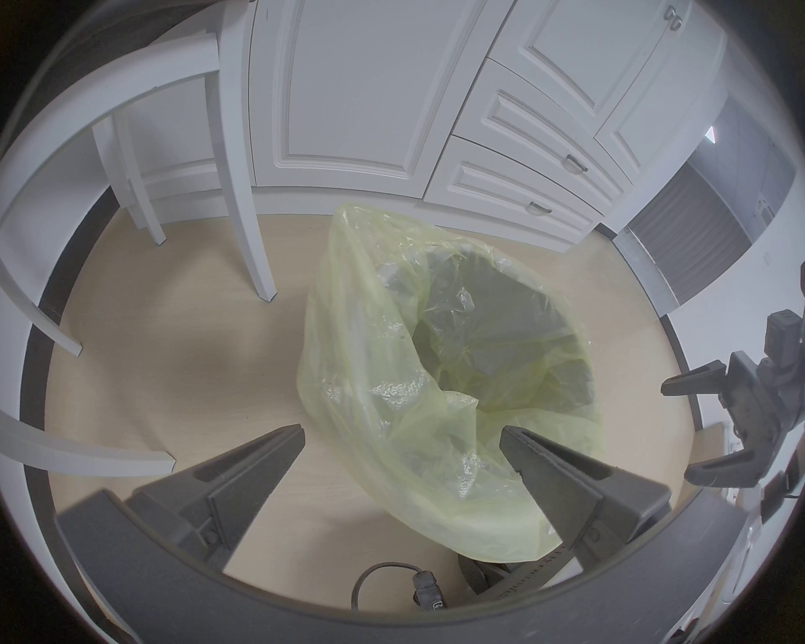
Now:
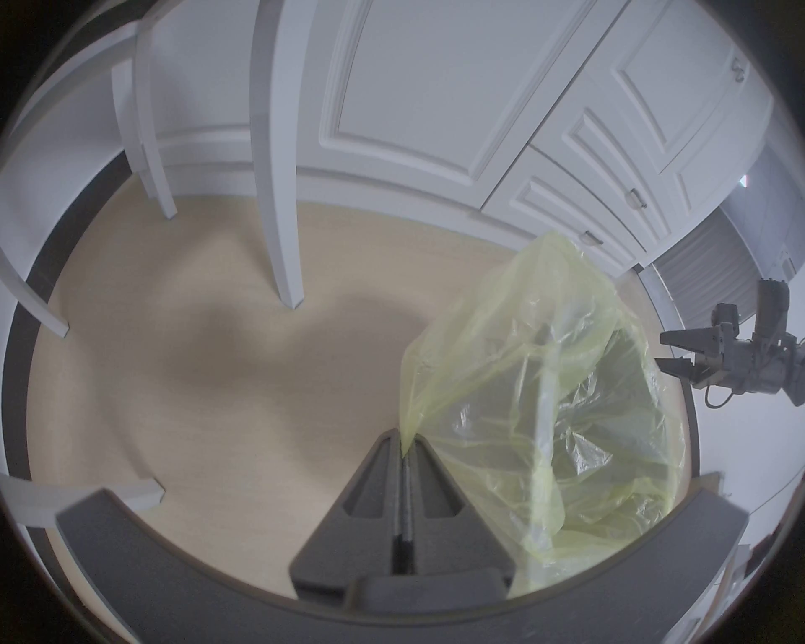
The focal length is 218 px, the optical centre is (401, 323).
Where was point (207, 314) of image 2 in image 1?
[202, 315]
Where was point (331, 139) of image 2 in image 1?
[284, 160]
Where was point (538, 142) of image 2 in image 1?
[460, 130]
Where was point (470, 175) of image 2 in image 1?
[406, 170]
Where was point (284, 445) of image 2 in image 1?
[269, 405]
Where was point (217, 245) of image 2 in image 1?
[203, 261]
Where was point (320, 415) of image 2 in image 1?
[295, 379]
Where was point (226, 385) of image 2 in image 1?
[221, 365]
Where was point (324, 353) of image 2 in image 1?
[295, 331]
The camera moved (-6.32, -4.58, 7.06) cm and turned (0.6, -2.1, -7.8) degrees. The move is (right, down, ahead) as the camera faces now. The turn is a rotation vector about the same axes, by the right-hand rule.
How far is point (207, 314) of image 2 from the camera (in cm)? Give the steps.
In image 1: (202, 315)
Lens distortion: too large to triangulate
Depth ≈ 24.8 cm
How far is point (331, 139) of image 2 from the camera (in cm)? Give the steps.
In image 1: (284, 160)
Lens distortion: too large to triangulate
Depth ≈ 29.3 cm
